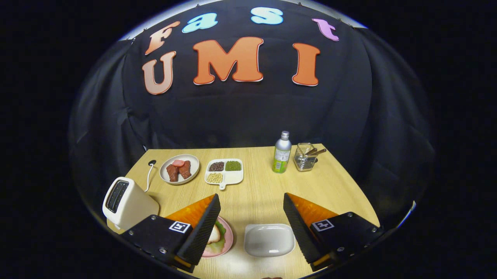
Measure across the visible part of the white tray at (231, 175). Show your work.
Real span ≈ 15.7 cm
Opposite edges: (204, 175), (243, 173)
Span in the image = sqrt((243 - 204)^2 + (175 - 173)^2) = 39 px
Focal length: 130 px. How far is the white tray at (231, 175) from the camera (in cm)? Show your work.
Depth = focal length * real span / span in the image = 130 * 15.7 / 39 = 52.3 cm
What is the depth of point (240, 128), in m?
0.725
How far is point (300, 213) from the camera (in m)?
0.093
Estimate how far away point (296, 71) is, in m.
0.520
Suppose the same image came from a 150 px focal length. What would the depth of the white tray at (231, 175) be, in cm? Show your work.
Depth = focal length * real span / span in the image = 150 * 15.7 / 39 = 60.4 cm
